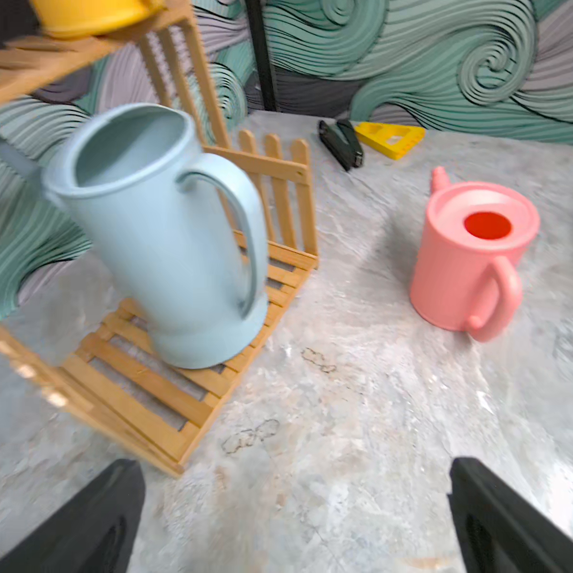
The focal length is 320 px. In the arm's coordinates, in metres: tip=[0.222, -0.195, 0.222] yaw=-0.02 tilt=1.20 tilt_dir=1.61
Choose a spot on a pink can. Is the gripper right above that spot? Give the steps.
Pink can: at (471, 262)
Where the gripper would land: (336, 551)
Offset right in the image ≈ 0.144 m
Offset up in the image ≈ 0.185 m
Image right, in the arm's axes = (cos(yaw), sin(yaw)) = (cos(-0.02), sin(-0.02)) = (1.000, -0.020)
Image up, in the arm's axes = (-sin(yaw), cos(yaw)) = (0.020, 1.000)
Move = offset right × image right + offset up × image up = 0.144 × (1.000, -0.020) + 0.185 × (0.020, 1.000) = (0.148, 0.182) m
Target = tip + move = (0.222, -0.195) + (0.148, 0.182) = (0.370, -0.013) m
Length of the move = √(0.148² + 0.182²) = 0.235 m
Lined up (within 0.02 m)? 0.235 ≥ 0.02, so no
